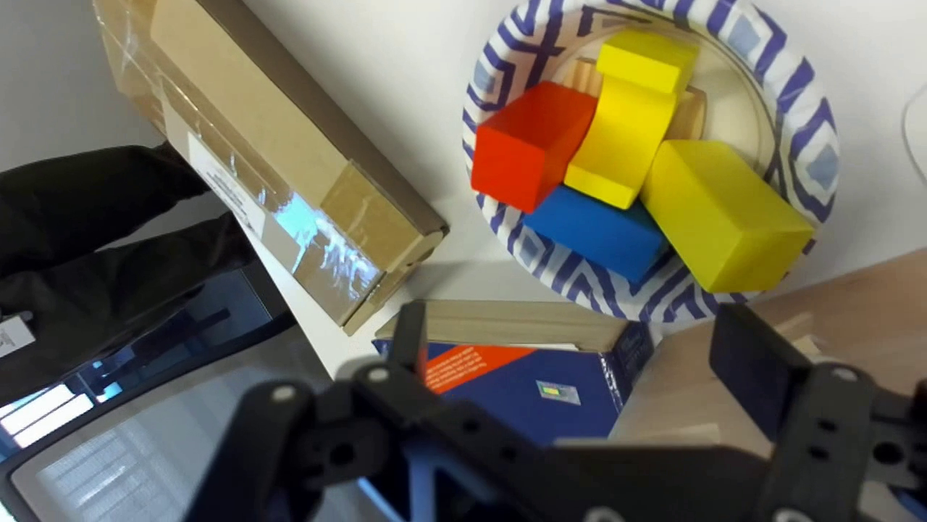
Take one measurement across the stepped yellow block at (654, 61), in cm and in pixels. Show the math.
Actual size ≈ 3.3 cm
Edges: (602, 46), (692, 73)
Size in pixels = √((692 - 602)² + (73 - 46)²) = 94 px
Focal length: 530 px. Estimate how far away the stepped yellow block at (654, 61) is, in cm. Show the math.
Depth = focal length × actual size / size in pixels = 530 × 3.3 / 94 = 18.6 cm
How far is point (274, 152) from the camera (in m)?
0.297
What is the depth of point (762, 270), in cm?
17.4
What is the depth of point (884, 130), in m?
0.189
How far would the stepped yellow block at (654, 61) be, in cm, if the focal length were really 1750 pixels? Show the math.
Depth = focal length × actual size / size in pixels = 1750 × 3.3 / 94 = 61.4 cm
